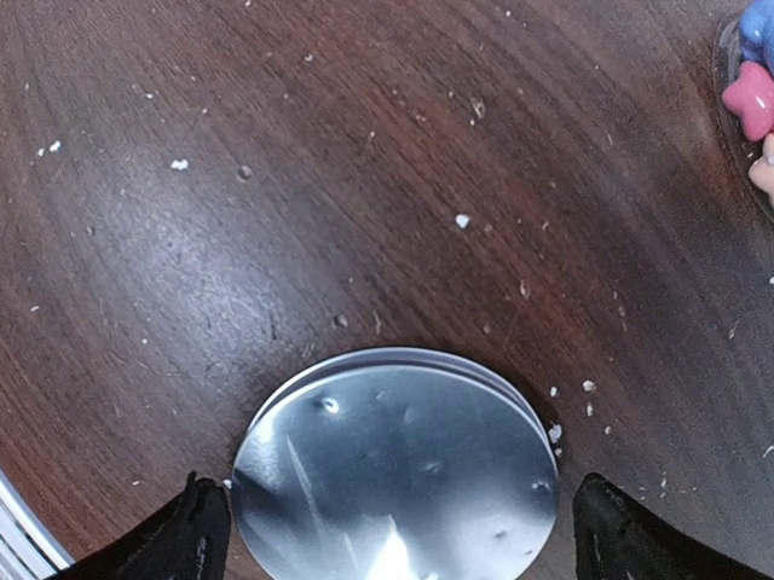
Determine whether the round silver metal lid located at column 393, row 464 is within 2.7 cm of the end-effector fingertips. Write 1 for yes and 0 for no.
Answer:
1
